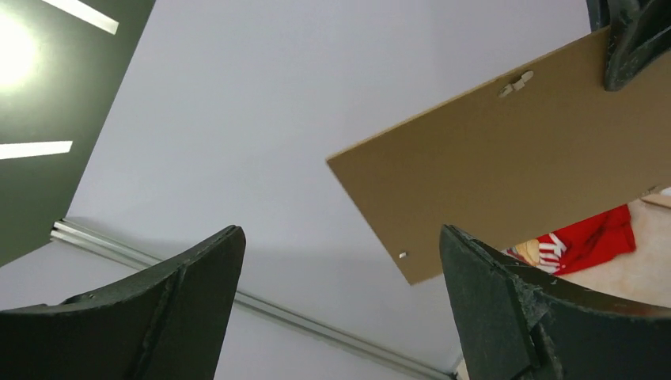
Operator: How far away is the thin board at (506, 166) from the hand's fingertips? Report lengths in centimetres. Digits only.
Robot: 19.0
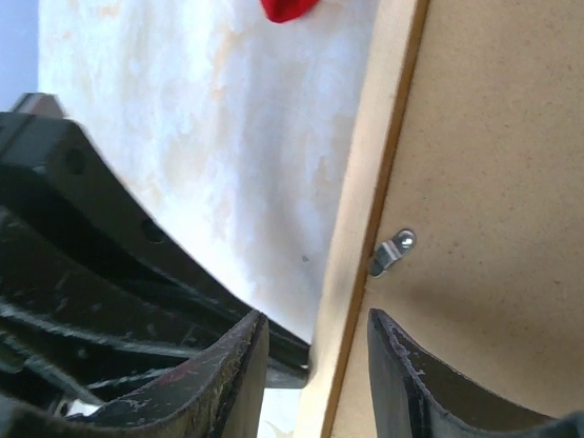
Operator: How far away is the small metal clip at (393, 247) from the hand's fingertips? Report lengths in centimetres. Digits only.
Robot: 3.6
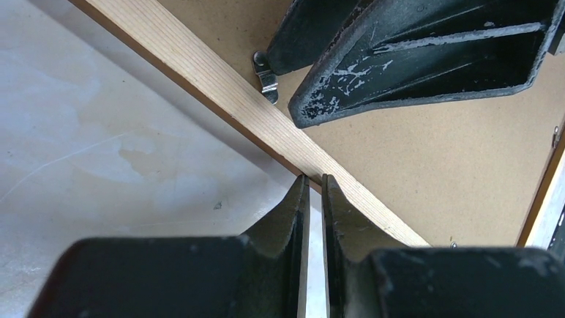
Operator: How far away is the small metal clip at (263, 72) from the hand's fingertips? Report lengths in centimetres. Digits only.
Robot: 5.6
